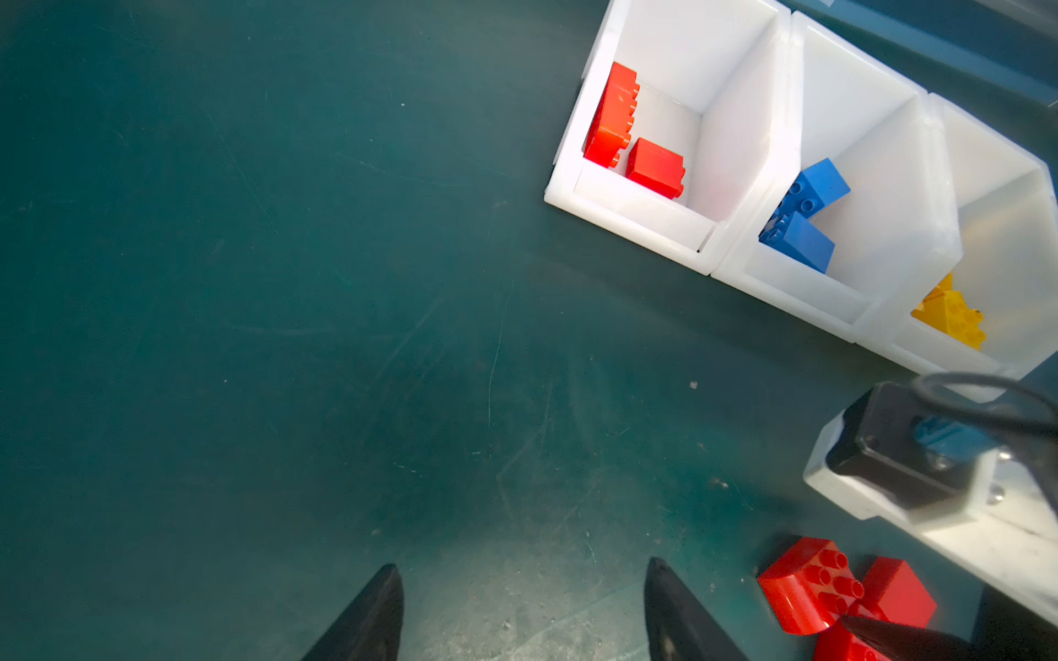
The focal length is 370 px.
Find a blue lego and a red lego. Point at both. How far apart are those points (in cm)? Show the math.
Blue lego: pixel (791, 235), depth ≈ 25.9 cm
Red lego: pixel (656, 166), depth ≈ 26.4 cm
Gap across the image ≈ 10.5 cm
Depth gap = 26.4 - 25.9 = 0.5 cm
Straight-line distance = sqrt(gap across the image^2 + depth gap^2) = sqrt(10.5^2 + 0.5^2) = 10.5 cm
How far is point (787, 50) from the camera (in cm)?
24.0
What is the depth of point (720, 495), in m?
0.228
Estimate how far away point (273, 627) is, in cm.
16.2
